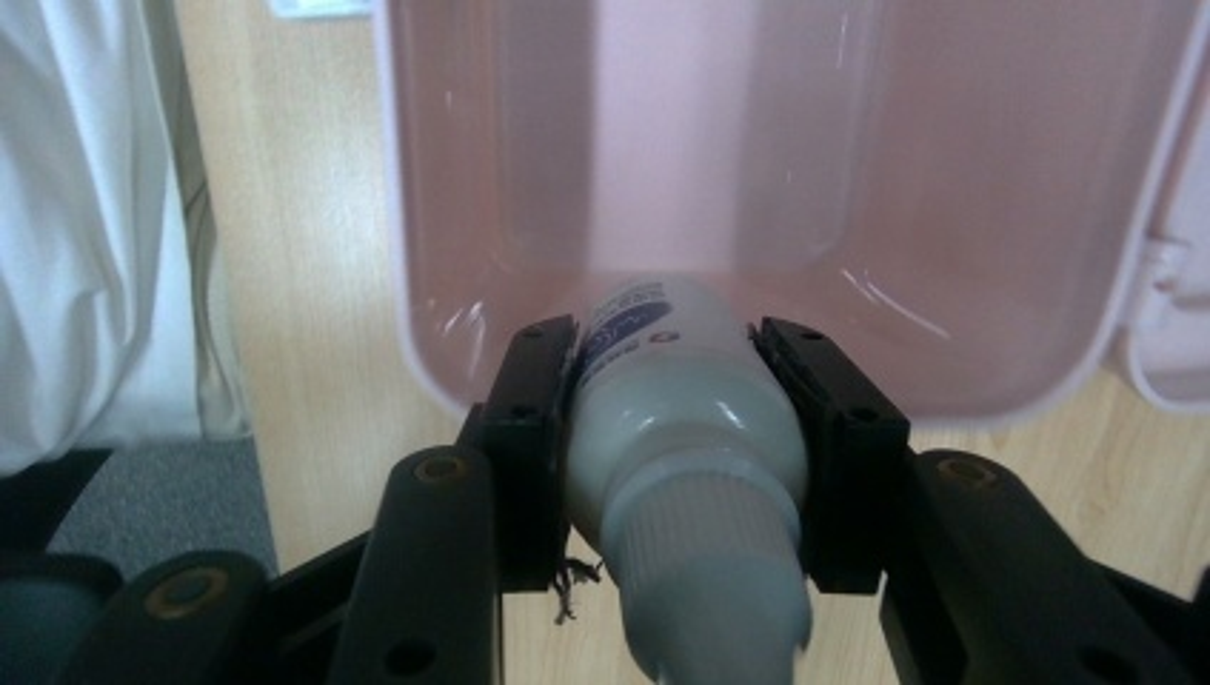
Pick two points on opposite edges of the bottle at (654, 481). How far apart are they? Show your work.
True span ≈ 3.0 cm
Endpoints: (566, 483), (805, 479)
Span in the image = √((805 − 566)² + (483 − 479)²) = 239 px
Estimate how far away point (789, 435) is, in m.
0.077
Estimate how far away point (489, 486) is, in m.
0.068
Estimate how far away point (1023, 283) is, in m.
0.164
